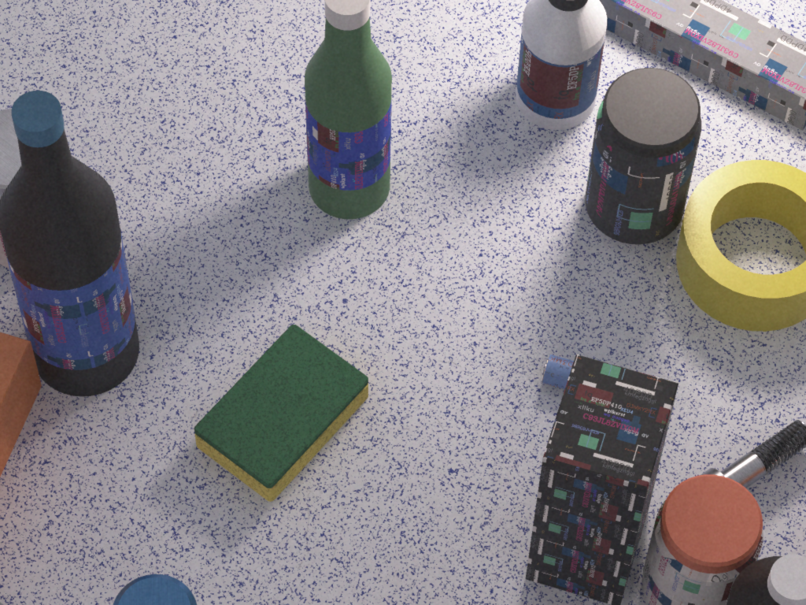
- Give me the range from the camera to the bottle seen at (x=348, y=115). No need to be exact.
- 6 feet
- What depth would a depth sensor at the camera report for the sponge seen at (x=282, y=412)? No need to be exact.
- 6 feet
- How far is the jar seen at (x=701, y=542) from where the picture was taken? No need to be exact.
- 5 feet
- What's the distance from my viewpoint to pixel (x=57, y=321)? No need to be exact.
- 5 feet
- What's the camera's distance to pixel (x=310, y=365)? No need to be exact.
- 6 feet
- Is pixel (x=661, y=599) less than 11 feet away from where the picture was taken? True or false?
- true
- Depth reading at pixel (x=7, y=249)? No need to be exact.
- 5 feet
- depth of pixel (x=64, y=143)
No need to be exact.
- 5 feet
